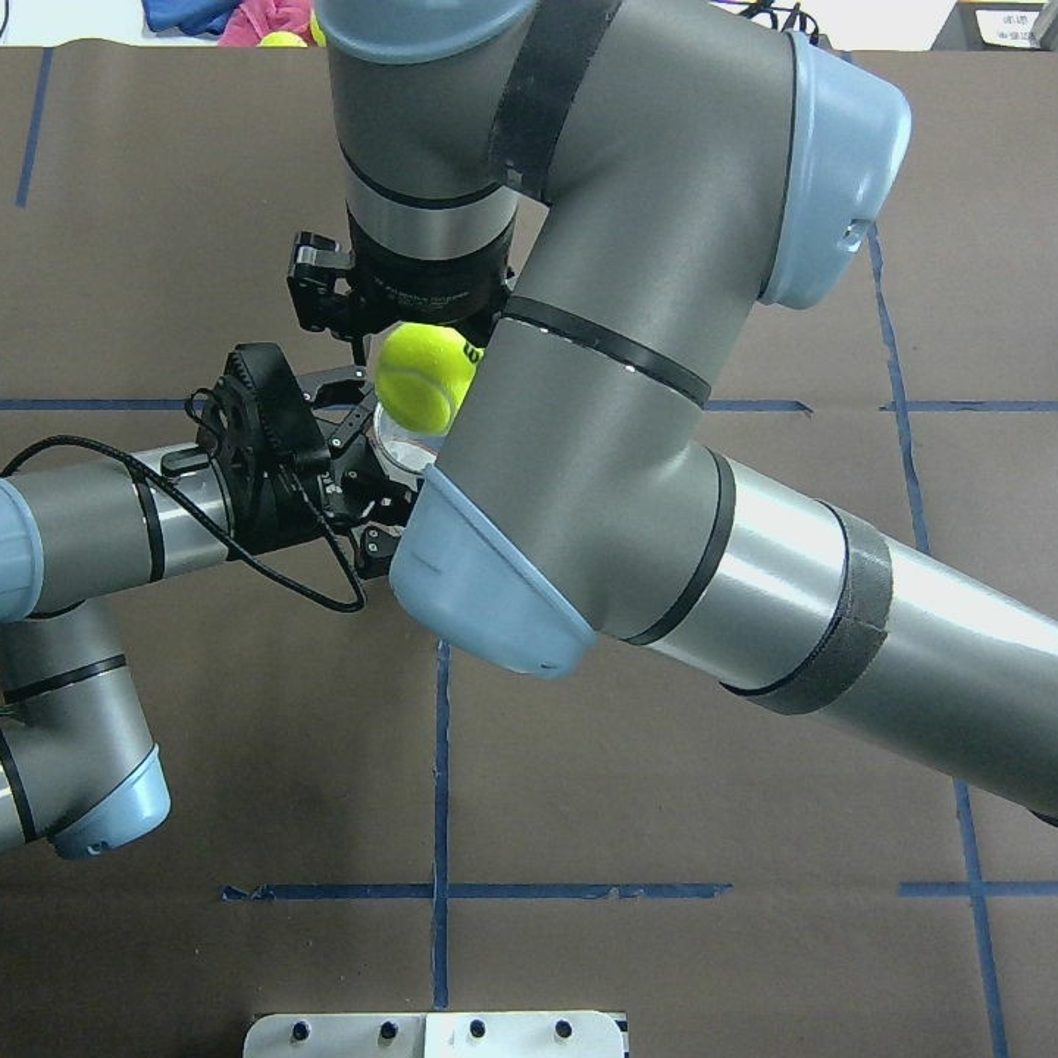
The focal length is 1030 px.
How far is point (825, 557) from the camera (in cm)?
34.9
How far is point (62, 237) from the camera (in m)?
0.954
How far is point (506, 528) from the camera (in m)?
0.319
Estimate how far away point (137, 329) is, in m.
0.928
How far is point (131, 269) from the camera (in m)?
0.942
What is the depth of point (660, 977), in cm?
73.7
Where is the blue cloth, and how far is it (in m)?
(207, 18), 1.172 m
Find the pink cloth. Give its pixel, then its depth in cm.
(256, 19), 115.9 cm
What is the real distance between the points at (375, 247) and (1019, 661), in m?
0.304
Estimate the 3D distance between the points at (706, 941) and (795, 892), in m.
0.077
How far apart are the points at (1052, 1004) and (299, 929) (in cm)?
54.2
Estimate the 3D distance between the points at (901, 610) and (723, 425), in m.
0.555
